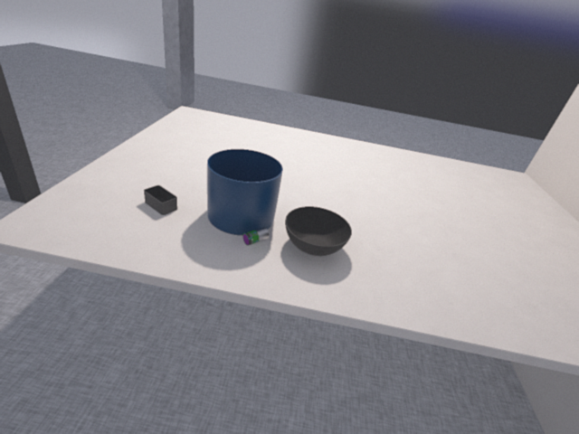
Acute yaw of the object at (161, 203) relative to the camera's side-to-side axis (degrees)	38°
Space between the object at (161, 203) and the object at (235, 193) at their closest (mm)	83mm
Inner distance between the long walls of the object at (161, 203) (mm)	47mm
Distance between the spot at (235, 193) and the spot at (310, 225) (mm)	246mm
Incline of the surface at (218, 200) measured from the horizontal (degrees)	89°
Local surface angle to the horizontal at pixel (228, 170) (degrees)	89°
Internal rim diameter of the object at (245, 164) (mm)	193mm
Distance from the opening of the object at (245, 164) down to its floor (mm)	161mm
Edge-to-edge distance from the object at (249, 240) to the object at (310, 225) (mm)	47mm
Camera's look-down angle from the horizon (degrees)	34°
